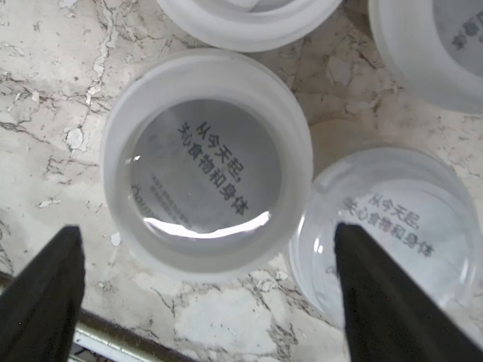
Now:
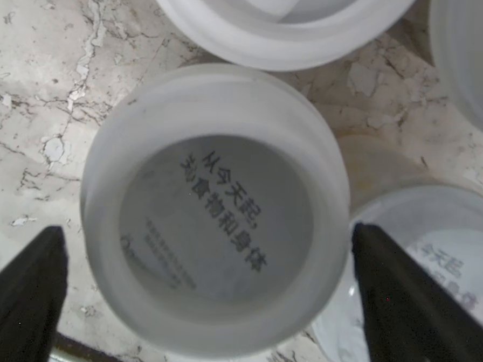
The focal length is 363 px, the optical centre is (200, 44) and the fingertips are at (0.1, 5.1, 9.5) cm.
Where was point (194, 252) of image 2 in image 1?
[189, 196]
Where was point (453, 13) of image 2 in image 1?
[383, 2]
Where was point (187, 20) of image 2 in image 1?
[179, 14]
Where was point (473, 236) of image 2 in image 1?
[421, 187]
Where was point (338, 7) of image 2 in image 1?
out of view
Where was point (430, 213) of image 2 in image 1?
[386, 170]
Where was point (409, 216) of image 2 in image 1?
[368, 174]
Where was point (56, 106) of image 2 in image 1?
[77, 101]
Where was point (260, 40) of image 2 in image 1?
[234, 25]
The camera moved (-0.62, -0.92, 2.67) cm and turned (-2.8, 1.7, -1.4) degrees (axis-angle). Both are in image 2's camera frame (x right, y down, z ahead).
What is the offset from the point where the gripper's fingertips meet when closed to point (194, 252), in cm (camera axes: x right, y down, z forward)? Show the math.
Same point in image 1: (189, 196)
Lens distortion: small
Corrected for the turn = (189, 196) rotated by (2.8, -1.7, 1.4) degrees = (175, 175)
Parallax in y = 175 - 252 = -77 px
Pixels from centre = 175 - 44 = 131 px
Depth = (focal length * move down - pixels from centre * move ahead) / parallax = (363 * (-0.92) - 131 * 2.67) / (-77) = (-333.96 - 349.77) / (-77) = -683.73 / (-77) = 8.9 cm
Right of the camera ≈ -0.2 cm
Down from the camera ≈ 4.8 cm
Offset = (right, down, depth) - fingertips = (-0.2, 4.8, 8.9) - (0.1, 5.1, 9.5) = (-0.3, -0.3, -0.6) cm
Between the fingers? yes
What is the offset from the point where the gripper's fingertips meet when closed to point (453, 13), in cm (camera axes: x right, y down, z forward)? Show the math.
Same point in image 1: (383, 2)
Lens distortion: small
Corrected for the turn = (383, 2) rotated by (2.8, -1.7, 1.4) degrees = (372, -11)
Parallax in x = 372 - 453 = -81 px
Pixels from centre = 372 - 200 = 172 px
Depth = (focal length * move right - pixels from centre * move ahead) / parallax = (363 * (-0.62) - 172 * 2.67) / (-81) = (-225.06 - 459.24) / (-81) = -684.3 / (-81) = 8.4 cm
Right of the camera = (x - centre x) * depth / focal length = (453 - 200) * 8.4 / 363 = 5.9 cm
Down from the camera = (y - centre y) * depth / focal length = (13 - 44) * 8.4 / 363 = -0.7 cm
Offset = (right, down, depth) - fingertips = (5.9, -0.7, 8.4) - (0.1, 5.1, 9.5) = (5.8, -5.8, -1.1) cm
Between the fingers? no
